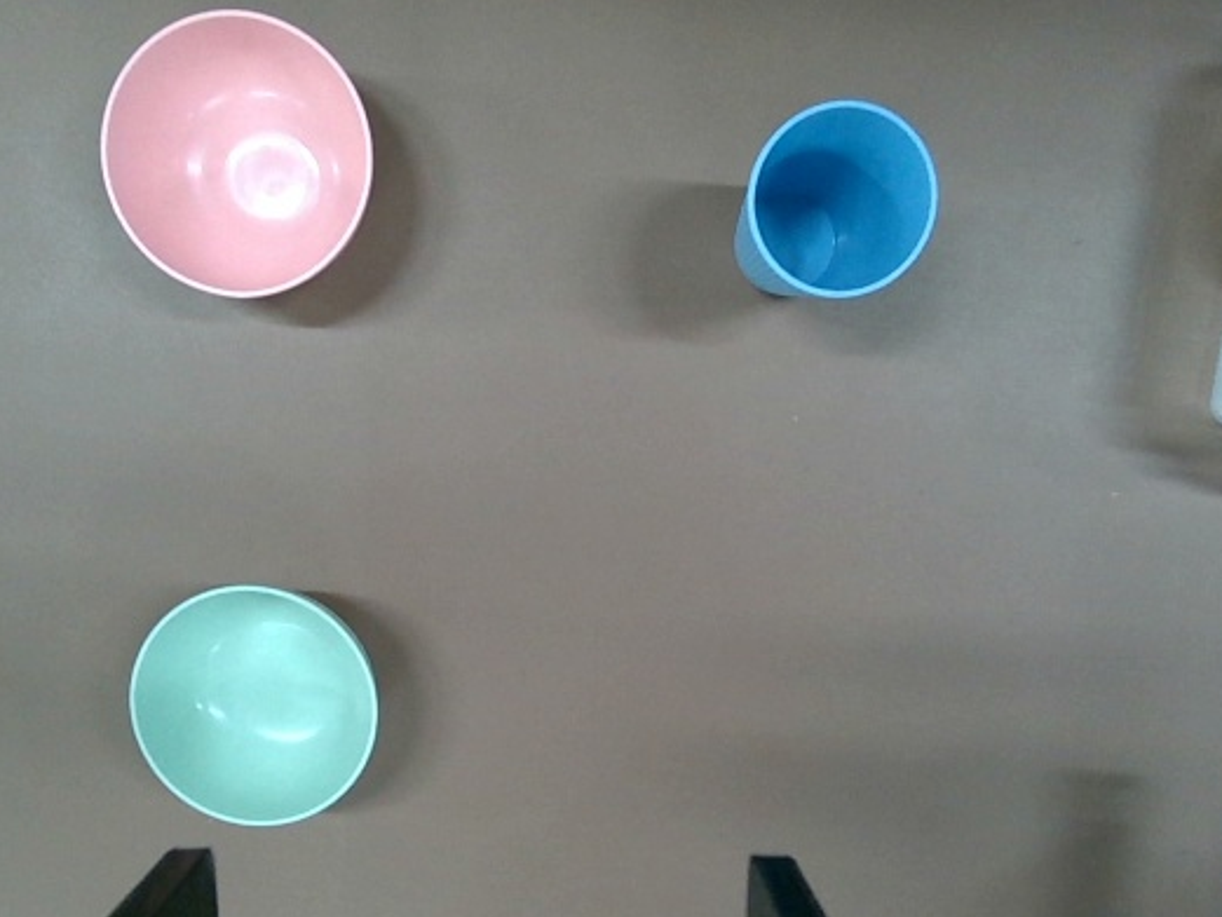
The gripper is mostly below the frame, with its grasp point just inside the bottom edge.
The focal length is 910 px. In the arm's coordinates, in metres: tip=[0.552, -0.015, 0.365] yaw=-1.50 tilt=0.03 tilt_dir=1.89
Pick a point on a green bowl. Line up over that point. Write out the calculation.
Green bowl: pixel (254, 693)
Going straight down, the gripper lands at: (541, 570)
Offset right in the picture ≈ -0.170 m
Offset up in the picture ≈ -0.071 m
Picture right, in the arm's axes = (cos(yaw), sin(yaw)) = (cos(-1.50), sin(-1.50)) = (0.071, -0.997)
Picture up, in the arm's axes = (-sin(yaw), cos(yaw)) = (0.997, 0.071)
Move = offset right × picture right + offset up × picture up = -0.170 × (0.071, -0.997) + (-0.071) × (0.997, 0.071) = (-0.083, 0.164) m
Target = tip + move = (0.552, -0.015) + (-0.083, 0.164) = (0.469, 0.149) m
Distance to move = √((-0.083)² + 0.164²) = 0.184 m
Lined up to begin with (within 0.02 m)? 0.184 ≥ 0.02, so no
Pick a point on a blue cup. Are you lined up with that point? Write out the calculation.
Blue cup: pixel (843, 191)
Going straight down, the gripper lands at: (541, 570)
Offset right in the picture ≈ 0.157 m
Offset up in the picture ≈ 0.200 m
Picture right, in the arm's axes = (cos(yaw), sin(yaw)) = (cos(-1.50), sin(-1.50)) = (0.071, -0.997)
Picture up, in the arm's axes = (-sin(yaw), cos(yaw)) = (0.997, 0.071)
Move = offset right × picture right + offset up × picture up = 0.157 × (0.071, -0.997) + 0.200 × (0.997, 0.071) = (0.211, -0.142) m
Target = tip + move = (0.552, -0.015) + (0.211, -0.142) = (0.763, -0.157) m
Distance to move = √(0.211² + (-0.142)²) = 0.254 m
Lined up (within 0.02 m)? 0.254 ≥ 0.02, so no
